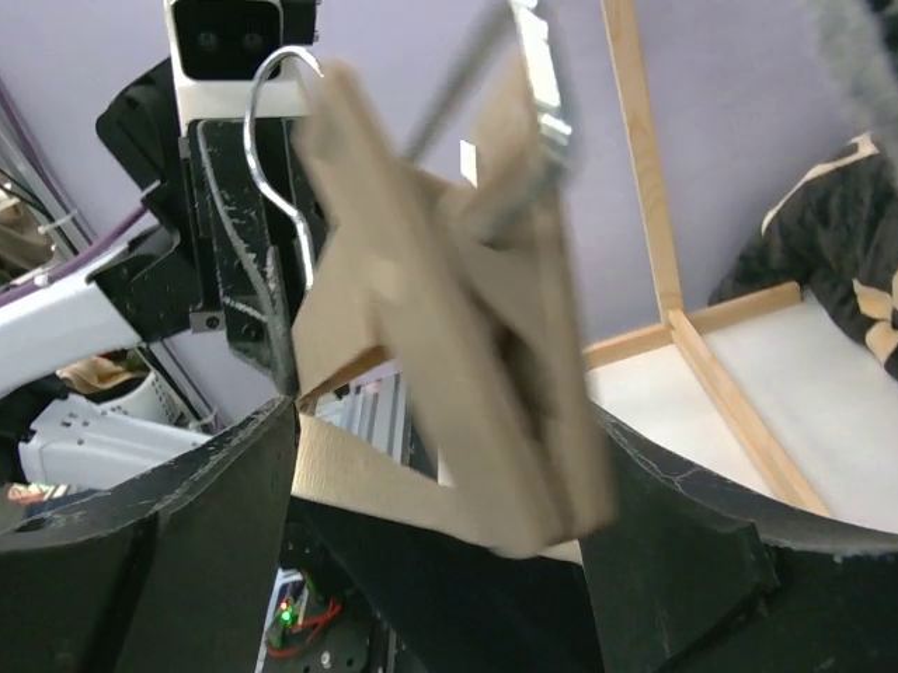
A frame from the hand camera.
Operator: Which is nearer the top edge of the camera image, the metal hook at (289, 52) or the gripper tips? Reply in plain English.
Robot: The metal hook at (289, 52) is closer to the top edge than the gripper tips.
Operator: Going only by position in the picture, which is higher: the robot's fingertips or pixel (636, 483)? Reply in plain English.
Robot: In the picture, the robot's fingertips appear higher than pixel (636, 483).
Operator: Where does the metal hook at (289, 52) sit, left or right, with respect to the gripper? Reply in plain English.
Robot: Relative to the end effector, the metal hook at (289, 52) falls on the left.
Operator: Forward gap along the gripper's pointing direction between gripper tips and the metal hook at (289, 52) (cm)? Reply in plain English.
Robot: For the fingertips to be even with the metal hook at (289, 52), the arm must advance 17.2cm.
